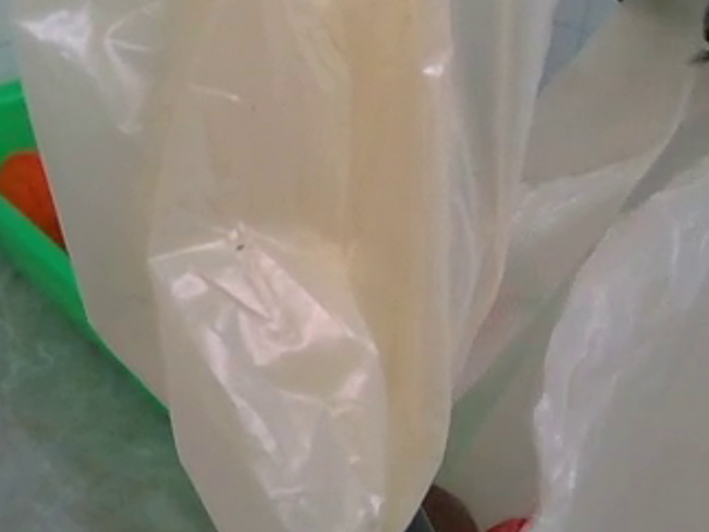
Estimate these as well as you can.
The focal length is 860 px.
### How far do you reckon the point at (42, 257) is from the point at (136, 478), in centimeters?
13.1 cm

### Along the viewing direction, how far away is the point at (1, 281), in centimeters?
59.0 cm

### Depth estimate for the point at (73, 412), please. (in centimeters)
50.7 cm

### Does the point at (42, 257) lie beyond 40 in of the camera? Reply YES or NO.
NO

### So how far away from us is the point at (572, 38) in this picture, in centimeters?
75.9 cm

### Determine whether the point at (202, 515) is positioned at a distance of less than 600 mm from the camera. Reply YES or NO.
YES

